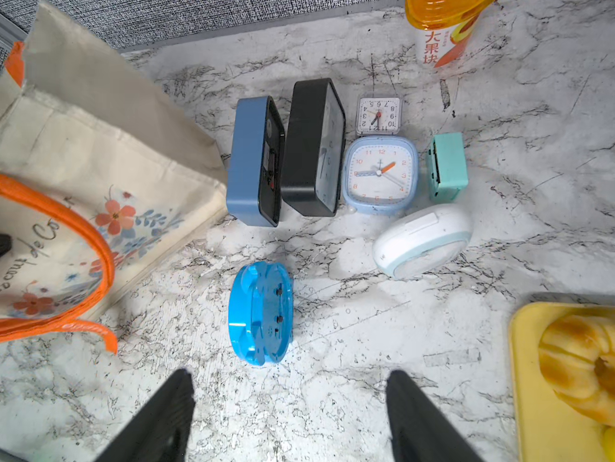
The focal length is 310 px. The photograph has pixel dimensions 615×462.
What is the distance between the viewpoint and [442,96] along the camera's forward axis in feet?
1.42

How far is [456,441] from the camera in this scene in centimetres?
7.0

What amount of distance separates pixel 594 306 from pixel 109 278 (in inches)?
20.50

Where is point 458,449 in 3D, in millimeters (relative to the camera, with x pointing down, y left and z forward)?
(42, -31, 68)

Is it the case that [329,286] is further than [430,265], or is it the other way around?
[329,286]

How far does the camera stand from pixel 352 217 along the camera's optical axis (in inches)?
16.95

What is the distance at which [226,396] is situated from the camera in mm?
422

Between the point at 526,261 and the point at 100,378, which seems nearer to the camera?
the point at 526,261

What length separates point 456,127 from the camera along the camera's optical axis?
0.42m

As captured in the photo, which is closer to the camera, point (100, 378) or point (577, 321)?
point (577, 321)

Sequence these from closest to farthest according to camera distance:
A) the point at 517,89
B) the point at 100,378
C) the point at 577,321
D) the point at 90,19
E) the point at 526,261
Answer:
the point at 577,321
the point at 526,261
the point at 517,89
the point at 100,378
the point at 90,19

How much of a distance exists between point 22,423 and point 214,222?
1.444ft

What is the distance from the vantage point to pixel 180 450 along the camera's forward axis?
3.50 inches

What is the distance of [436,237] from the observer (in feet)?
1.00

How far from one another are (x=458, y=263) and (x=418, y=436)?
1.130 feet

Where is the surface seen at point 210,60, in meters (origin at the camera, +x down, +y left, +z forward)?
(-0.301, 0.185, 0.564)

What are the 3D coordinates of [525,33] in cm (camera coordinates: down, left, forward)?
(-24.7, -29.2, 42.2)

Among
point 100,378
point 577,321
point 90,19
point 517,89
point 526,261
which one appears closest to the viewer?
point 577,321

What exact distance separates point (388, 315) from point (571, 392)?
0.568 feet

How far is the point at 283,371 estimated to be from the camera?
1.346 ft

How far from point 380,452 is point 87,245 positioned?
0.39 meters

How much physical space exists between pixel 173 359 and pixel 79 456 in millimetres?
198

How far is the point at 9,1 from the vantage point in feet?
1.82
